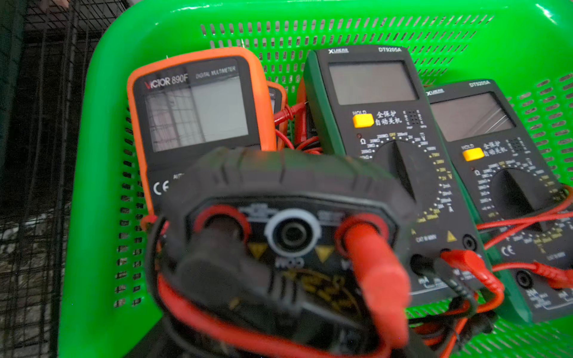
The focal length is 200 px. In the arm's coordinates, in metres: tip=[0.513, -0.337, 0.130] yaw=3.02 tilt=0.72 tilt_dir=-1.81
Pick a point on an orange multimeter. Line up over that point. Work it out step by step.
Orange multimeter: at (198, 105)
Where the gripper would land: (278, 288)
Offset right in the image ≈ -0.047 m
Offset up in the image ≈ 0.092 m
Image right, in the arm's axes = (cos(yaw), sin(yaw)) = (cos(3.02), sin(3.02)) = (-0.993, 0.121)
Image up, in the arm's axes = (-sin(yaw), cos(yaw)) = (-0.121, -0.993)
Move = offset right × image right + offset up × image up = -0.047 × (-0.993, 0.121) + 0.092 × (-0.121, -0.993) = (0.036, -0.097) m
New position = tip + move = (0.513, -0.337) + (0.036, -0.097) = (0.549, -0.434) m
Distance to move = √(0.036² + (-0.097)²) = 0.103 m
Lined up before the move (within 0.02 m)? 0.103 ≥ 0.02, so no
